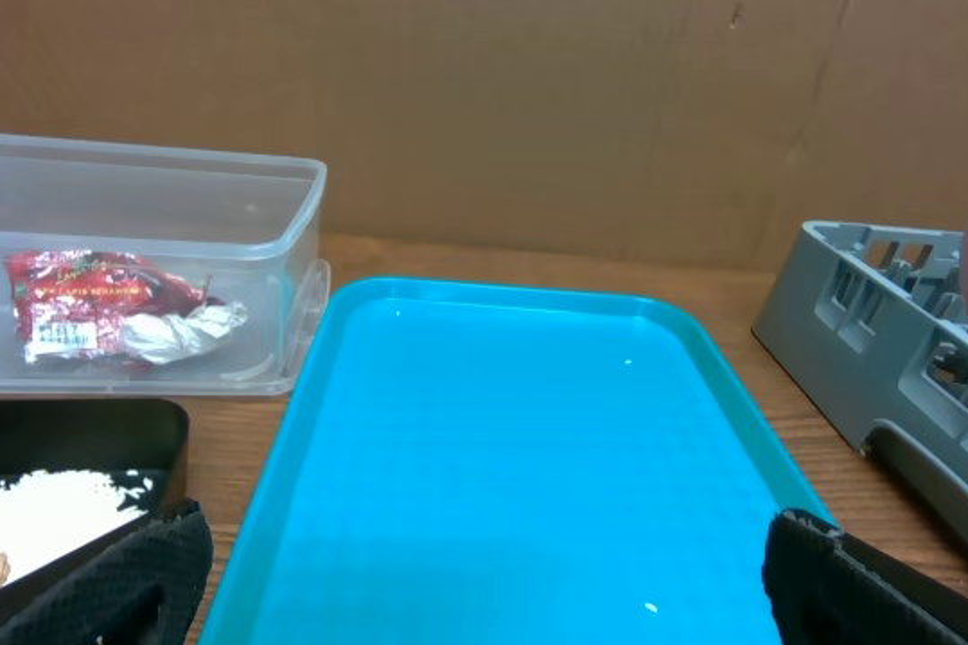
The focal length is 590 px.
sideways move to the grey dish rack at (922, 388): Right 26.4 cm.
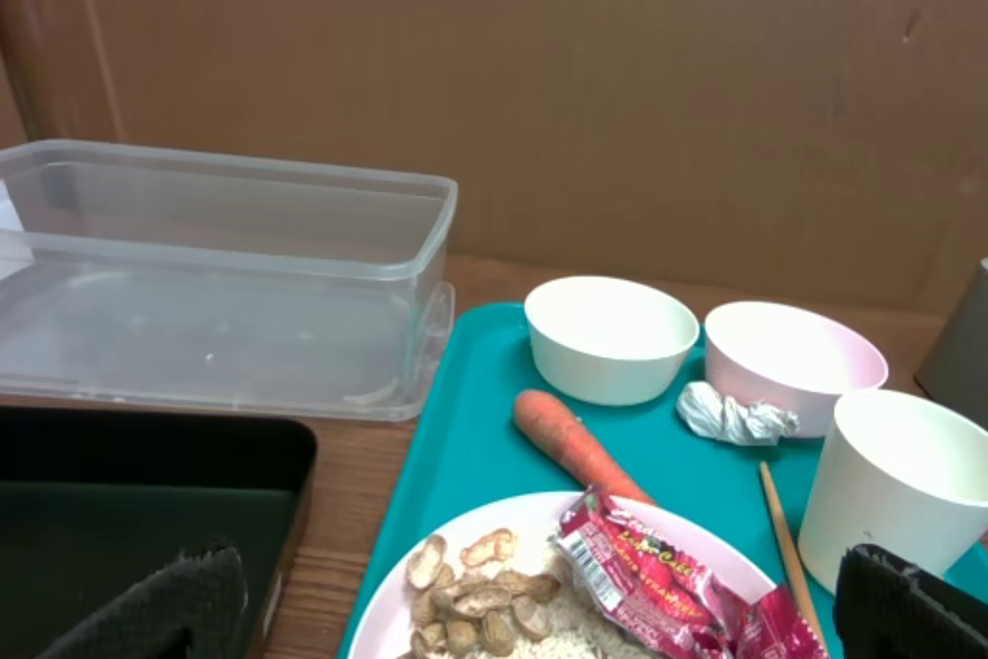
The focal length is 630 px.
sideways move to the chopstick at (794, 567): Right 12.5 cm.
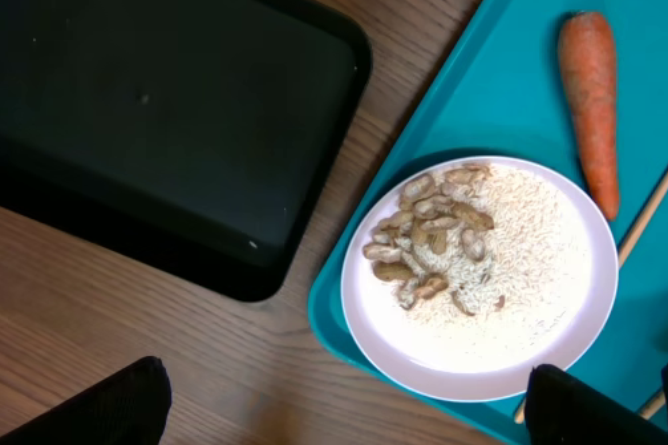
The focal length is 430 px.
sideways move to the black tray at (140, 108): Left 13.9 cm.
